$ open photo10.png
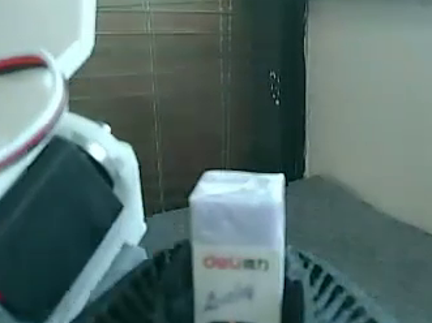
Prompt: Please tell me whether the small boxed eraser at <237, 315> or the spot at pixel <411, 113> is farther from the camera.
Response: spot at pixel <411, 113>

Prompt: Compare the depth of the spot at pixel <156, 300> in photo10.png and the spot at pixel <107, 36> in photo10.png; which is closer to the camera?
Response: spot at pixel <156, 300> in photo10.png

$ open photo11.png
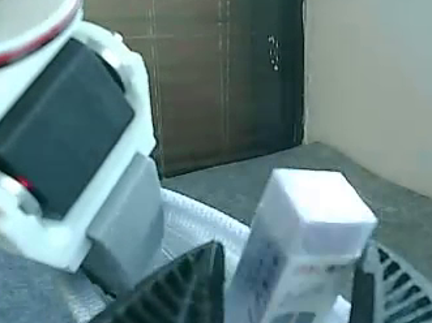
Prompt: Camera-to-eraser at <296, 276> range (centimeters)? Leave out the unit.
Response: 11.9

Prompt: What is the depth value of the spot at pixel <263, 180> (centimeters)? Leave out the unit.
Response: 66.2

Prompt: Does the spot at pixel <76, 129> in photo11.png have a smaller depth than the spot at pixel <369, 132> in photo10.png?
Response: Yes.

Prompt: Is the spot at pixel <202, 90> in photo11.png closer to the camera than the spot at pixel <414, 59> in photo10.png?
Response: No.

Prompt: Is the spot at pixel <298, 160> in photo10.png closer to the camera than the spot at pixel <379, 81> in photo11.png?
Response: No.

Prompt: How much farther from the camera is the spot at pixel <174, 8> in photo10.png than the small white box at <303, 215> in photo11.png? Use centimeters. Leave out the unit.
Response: 55.5

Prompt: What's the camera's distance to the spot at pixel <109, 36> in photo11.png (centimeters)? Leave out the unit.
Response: 12.4

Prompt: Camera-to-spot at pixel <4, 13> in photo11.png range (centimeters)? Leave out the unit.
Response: 11.9

